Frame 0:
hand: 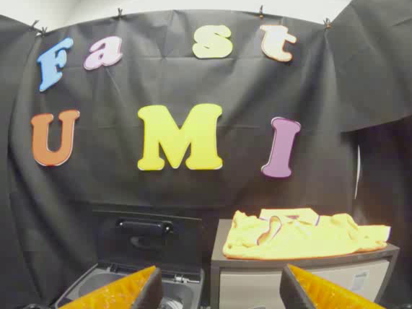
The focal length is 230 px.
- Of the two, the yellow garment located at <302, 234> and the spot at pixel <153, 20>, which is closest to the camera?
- the yellow garment located at <302, 234>
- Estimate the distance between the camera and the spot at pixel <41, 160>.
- approx. 95.5 centimeters
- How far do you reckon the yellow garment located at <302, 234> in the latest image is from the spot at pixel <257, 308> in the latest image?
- approx. 21.1 centimeters
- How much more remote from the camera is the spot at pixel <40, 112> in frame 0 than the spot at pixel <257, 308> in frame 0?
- approx. 60.7 centimeters
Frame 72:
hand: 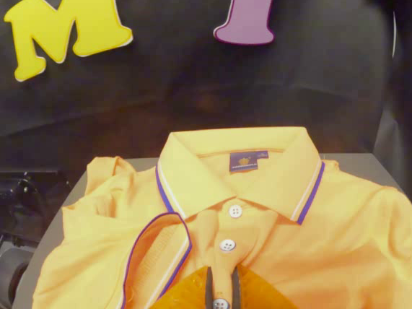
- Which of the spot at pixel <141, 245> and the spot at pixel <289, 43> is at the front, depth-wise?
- the spot at pixel <141, 245>
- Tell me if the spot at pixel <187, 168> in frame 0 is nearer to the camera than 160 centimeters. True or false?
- true
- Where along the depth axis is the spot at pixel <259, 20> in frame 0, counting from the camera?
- approx. 103.5 centimeters
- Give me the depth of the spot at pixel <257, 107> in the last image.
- approx. 54.9 centimeters
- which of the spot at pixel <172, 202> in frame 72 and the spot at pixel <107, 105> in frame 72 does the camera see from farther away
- the spot at pixel <107, 105> in frame 72
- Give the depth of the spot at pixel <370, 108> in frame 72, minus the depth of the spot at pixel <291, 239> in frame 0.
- 7.7 centimeters
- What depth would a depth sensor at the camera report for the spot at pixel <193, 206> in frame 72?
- approx. 16.7 centimeters
